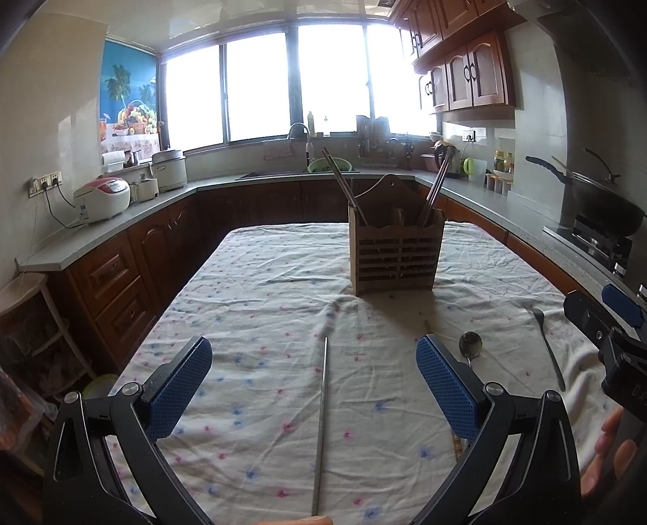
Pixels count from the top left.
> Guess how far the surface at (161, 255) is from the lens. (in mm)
I'd estimate 1135 millimetres.
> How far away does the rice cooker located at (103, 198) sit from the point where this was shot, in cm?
Somewhere near 84.2 centimetres.
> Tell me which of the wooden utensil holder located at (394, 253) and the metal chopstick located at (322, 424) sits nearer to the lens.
The closer one is the metal chopstick.
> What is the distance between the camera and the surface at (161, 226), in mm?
1127 millimetres from the camera.
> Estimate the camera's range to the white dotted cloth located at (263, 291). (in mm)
412 millimetres.
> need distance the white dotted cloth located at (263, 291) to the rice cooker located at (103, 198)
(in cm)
Close to 105.8 centimetres.
